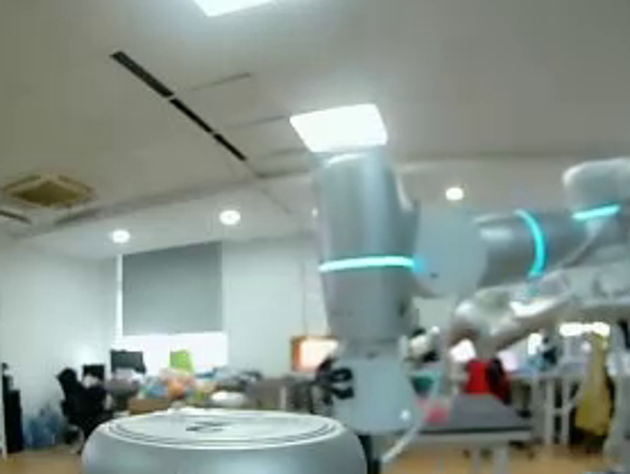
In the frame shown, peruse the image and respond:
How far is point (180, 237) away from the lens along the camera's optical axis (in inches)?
217.81

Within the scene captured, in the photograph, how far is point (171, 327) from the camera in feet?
18.264

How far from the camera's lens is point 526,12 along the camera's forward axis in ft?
7.204

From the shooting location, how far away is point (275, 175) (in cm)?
428.4

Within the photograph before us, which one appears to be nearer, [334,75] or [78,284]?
[334,75]

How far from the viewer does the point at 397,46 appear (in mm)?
2588

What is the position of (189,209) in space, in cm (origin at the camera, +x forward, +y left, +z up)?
(468.6, 123.5, 29.1)

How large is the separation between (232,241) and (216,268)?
1.242ft

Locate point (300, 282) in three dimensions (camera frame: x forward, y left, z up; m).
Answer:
(5.479, 0.167, -0.517)

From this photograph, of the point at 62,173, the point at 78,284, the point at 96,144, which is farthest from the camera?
the point at 78,284

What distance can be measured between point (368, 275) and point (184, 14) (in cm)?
216.6

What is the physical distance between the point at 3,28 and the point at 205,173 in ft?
7.949

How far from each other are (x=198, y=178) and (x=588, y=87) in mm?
3297

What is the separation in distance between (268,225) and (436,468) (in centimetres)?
319.2

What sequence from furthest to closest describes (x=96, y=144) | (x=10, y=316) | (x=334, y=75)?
1. (x=10, y=316)
2. (x=96, y=144)
3. (x=334, y=75)

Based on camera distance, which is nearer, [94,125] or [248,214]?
[94,125]

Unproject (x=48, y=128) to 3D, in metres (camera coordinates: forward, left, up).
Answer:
(2.955, 1.800, 0.853)

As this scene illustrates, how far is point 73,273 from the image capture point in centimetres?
562.3

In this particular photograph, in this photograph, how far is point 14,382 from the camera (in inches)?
175.01

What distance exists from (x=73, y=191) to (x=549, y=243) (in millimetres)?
4329

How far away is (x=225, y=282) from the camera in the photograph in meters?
5.598

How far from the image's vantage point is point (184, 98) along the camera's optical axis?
116.19 inches

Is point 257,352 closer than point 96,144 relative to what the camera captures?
No
